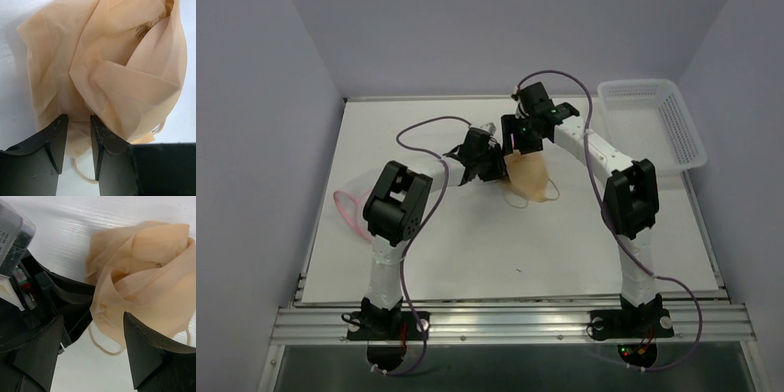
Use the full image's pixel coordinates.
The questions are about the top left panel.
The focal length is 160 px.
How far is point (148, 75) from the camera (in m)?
0.107
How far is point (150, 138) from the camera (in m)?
0.223
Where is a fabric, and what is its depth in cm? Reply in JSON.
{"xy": [116, 69], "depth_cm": 10.7}
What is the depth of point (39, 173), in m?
0.064
